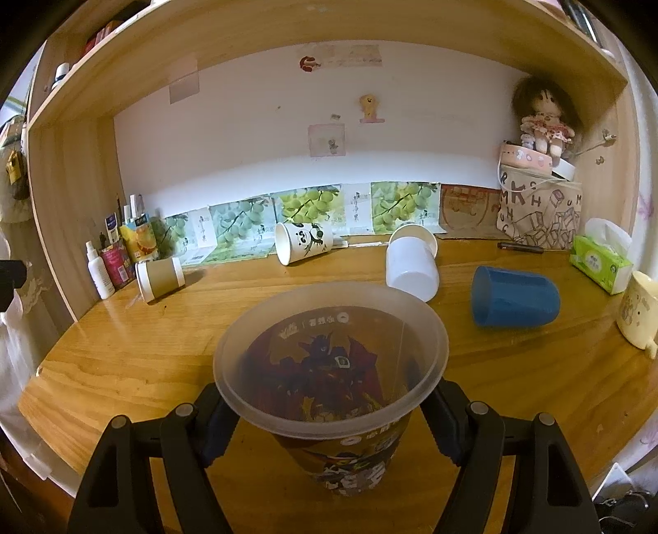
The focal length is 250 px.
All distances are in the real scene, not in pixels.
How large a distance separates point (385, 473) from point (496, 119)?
2.145 feet

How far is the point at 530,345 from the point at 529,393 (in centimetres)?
6.7

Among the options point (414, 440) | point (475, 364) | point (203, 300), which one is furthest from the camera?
point (203, 300)

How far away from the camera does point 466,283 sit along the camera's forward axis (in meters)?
0.321

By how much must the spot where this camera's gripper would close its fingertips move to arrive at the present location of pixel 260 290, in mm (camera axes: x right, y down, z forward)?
(-104, -35, 225)

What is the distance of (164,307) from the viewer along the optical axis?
33.7cm

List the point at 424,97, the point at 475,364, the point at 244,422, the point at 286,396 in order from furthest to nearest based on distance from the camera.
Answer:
the point at 424,97
the point at 475,364
the point at 244,422
the point at 286,396

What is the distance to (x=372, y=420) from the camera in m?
0.064

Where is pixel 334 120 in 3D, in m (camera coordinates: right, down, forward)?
(0.003, -0.332, 0.418)

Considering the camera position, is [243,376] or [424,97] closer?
[243,376]

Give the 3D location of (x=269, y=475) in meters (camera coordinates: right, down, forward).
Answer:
(-0.044, 0.128, 0.137)

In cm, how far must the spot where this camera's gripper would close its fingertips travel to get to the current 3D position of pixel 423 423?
9.8

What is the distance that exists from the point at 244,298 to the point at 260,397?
0.274 m

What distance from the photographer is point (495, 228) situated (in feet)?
1.661

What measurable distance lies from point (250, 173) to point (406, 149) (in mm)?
325

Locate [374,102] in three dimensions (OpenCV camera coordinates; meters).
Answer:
(0.081, -0.368, 0.396)

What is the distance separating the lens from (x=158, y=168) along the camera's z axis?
1.465 ft

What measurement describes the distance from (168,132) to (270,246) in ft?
1.246

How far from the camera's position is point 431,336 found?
90mm

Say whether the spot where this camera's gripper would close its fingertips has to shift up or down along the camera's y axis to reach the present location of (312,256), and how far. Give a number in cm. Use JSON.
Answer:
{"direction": "up", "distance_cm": 9.3}

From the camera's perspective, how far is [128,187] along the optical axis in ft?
1.513

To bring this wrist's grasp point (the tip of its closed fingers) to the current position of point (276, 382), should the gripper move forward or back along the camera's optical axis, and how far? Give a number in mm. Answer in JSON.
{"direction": "back", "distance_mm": 37}

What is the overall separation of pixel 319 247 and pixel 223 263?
0.195 metres

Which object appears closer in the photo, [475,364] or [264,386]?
[264,386]

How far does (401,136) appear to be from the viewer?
431 millimetres

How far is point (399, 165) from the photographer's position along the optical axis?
461 mm

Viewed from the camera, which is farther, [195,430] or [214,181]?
[214,181]
